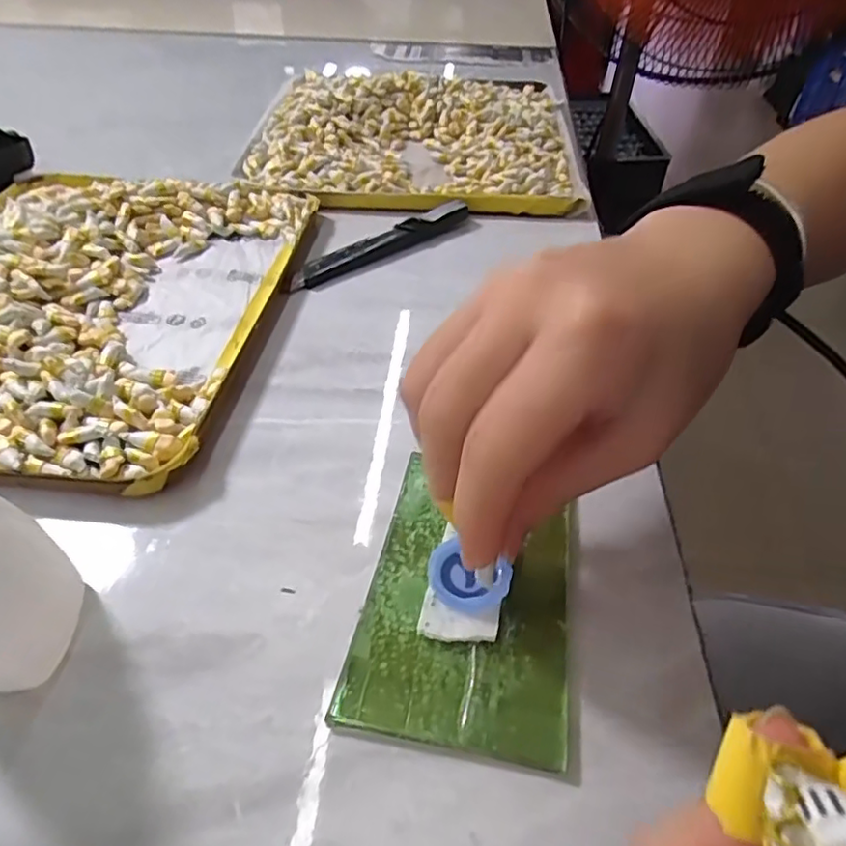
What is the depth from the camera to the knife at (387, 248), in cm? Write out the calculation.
Edges: (289, 284), (468, 209)
Physical size across the view ≈ 11.5 cm
Apparent size = √((468 − 289)² + (284 − 209)²) = 194 px
Focal length ≈ 590 px
Depth = focal length × physical size ÷ apparent size = 590 × 11.5 ÷ 194 = 35.0 cm
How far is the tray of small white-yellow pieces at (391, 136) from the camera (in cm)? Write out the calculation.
Edges: (241, 156), (578, 172)
Physical size across the view ≈ 25.9 cm
Apparent size = √((578 − 241)² + (172 − 156)²) = 337 px
Depth = focal length × physical size ÷ apparent size = 590 × 25.9 ÷ 337 = 45.3 cm
